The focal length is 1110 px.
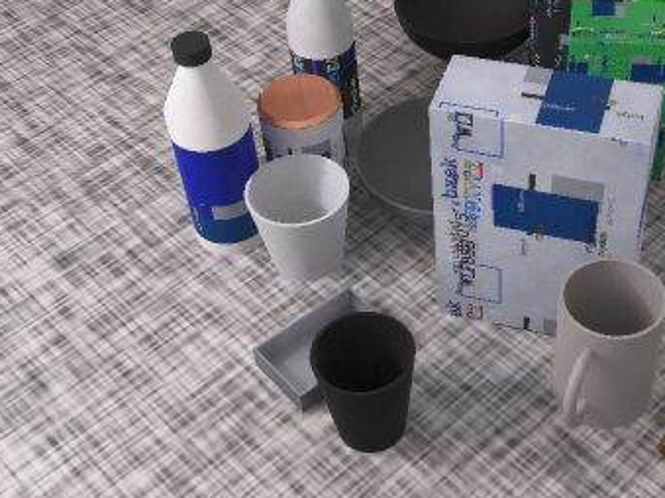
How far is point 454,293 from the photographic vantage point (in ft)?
2.990

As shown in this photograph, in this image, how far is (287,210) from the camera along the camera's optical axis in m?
0.998

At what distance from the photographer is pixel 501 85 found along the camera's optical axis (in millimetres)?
784

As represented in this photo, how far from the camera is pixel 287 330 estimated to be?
916 mm

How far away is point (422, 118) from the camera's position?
3.489 ft

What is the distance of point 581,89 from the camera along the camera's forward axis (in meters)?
0.773

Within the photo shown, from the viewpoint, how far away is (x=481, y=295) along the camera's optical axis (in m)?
0.901

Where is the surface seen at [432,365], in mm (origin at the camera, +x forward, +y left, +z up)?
(901, -82, -95)

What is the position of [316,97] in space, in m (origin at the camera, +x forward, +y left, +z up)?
(0.977, 0.013, 0.133)

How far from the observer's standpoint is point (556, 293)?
0.868 meters

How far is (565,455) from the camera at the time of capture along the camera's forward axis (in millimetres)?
829
